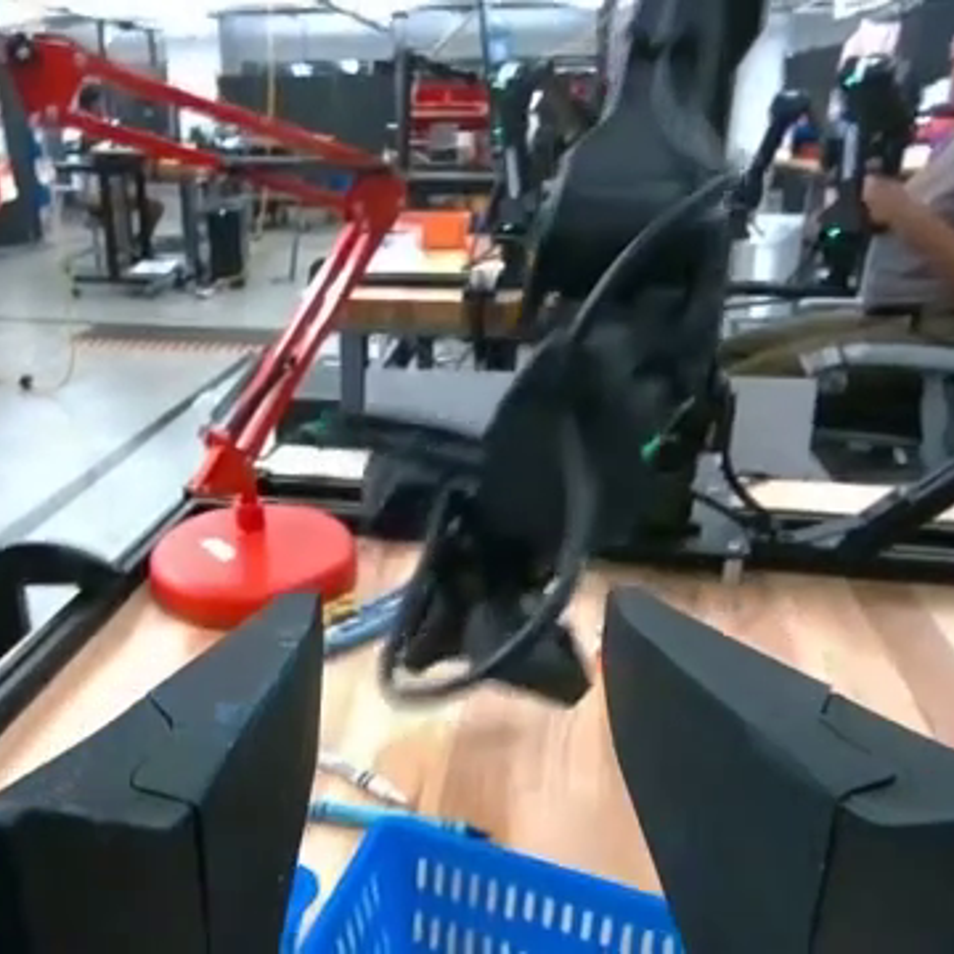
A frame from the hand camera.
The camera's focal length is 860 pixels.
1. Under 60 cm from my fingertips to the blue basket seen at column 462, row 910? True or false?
true
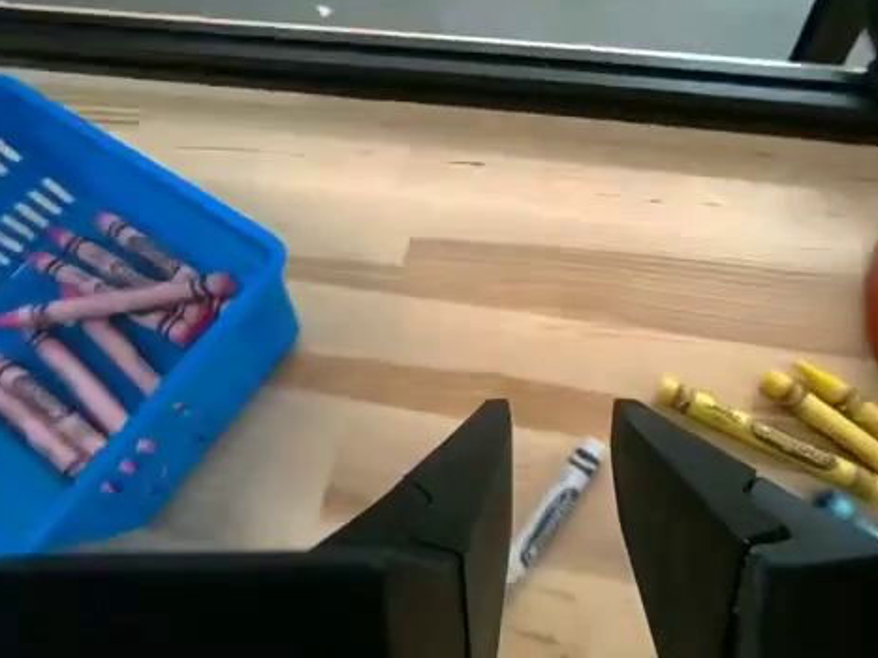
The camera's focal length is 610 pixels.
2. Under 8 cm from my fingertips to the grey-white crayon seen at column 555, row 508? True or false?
false
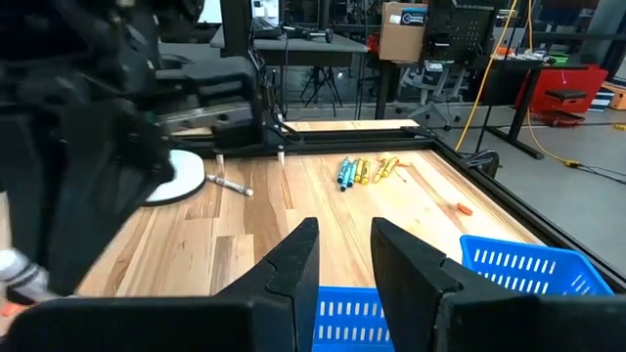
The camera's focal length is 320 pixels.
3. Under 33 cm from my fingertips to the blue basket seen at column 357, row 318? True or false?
true
